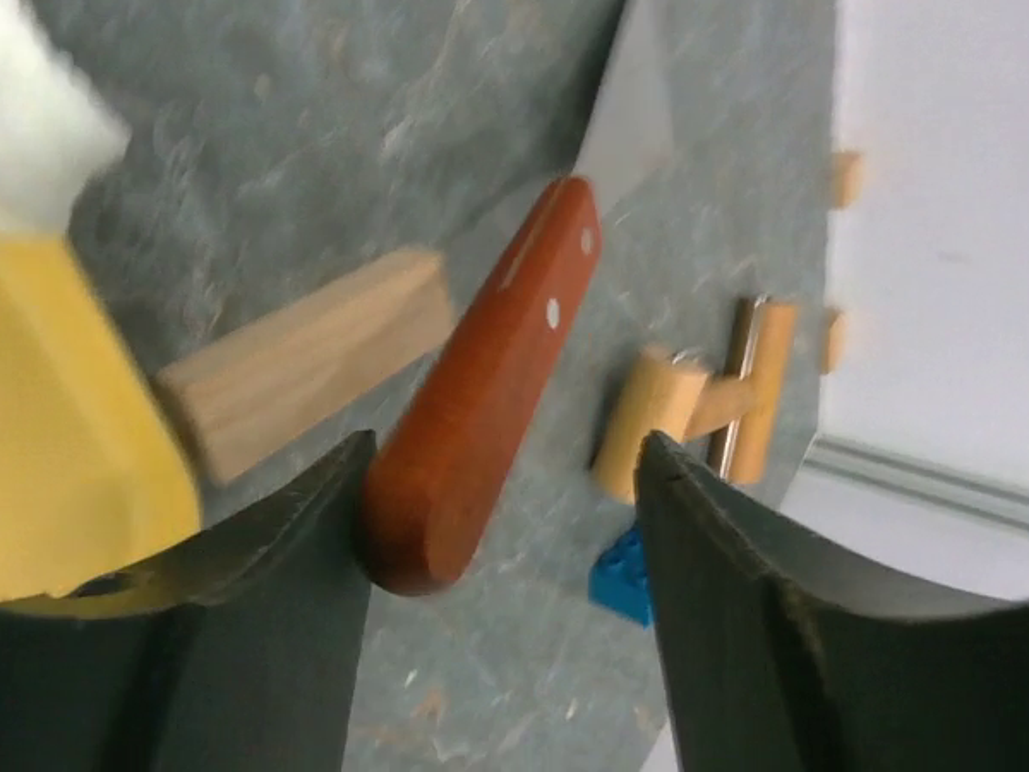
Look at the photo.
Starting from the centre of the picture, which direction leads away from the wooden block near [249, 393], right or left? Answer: right
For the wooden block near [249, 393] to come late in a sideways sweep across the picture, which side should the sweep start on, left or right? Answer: right
